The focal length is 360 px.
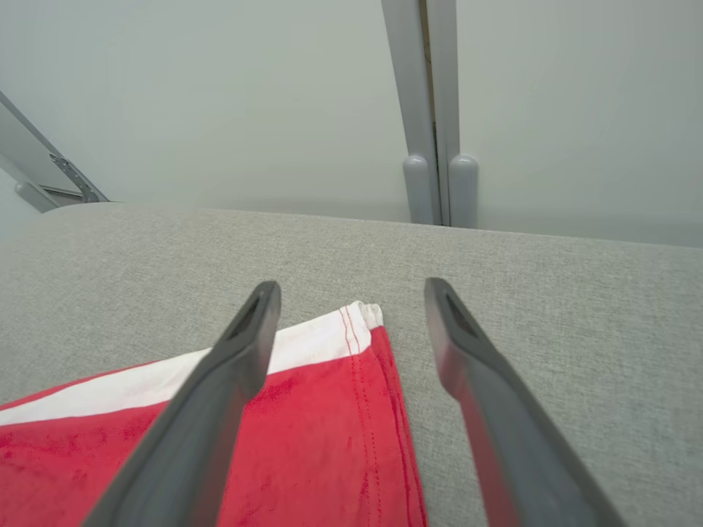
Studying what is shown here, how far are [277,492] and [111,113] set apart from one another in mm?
845

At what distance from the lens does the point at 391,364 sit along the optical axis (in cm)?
20.8

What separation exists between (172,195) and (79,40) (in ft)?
1.265

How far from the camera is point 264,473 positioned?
7.12 inches

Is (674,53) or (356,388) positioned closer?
(356,388)

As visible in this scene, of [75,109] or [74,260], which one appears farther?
[75,109]

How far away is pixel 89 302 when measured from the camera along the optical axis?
315 mm

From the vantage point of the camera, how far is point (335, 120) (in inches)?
21.35

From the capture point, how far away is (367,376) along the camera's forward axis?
0.203 metres

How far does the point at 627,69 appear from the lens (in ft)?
1.184

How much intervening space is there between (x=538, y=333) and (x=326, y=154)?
0.478 meters

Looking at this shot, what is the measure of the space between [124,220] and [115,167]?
65.7 cm

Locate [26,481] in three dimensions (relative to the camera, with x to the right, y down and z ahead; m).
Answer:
(-0.188, 0.127, 0.195)

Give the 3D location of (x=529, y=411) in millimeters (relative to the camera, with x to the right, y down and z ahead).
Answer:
(33, 27, 67)

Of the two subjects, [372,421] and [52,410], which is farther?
[52,410]

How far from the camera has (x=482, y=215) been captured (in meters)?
0.594

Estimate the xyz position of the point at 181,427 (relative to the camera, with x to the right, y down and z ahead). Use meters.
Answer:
(-0.031, 0.030, 0.064)

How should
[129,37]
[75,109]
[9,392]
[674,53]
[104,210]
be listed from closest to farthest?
[9,392], [674,53], [104,210], [129,37], [75,109]

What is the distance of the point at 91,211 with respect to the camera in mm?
449

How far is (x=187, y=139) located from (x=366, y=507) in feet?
2.412

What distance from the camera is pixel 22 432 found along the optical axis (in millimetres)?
214

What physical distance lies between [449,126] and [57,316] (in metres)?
0.492

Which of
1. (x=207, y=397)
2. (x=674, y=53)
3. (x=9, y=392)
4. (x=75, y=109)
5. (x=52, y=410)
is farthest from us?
(x=75, y=109)
